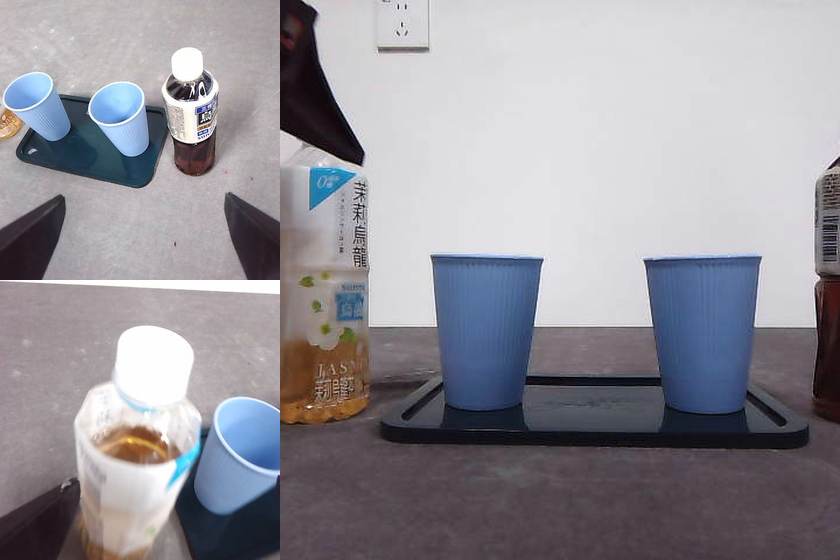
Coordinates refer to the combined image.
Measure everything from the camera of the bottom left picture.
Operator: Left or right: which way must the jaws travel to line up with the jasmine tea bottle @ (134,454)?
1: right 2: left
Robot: 2: left
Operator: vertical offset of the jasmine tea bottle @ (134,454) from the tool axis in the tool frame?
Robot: 0.5 inches up.
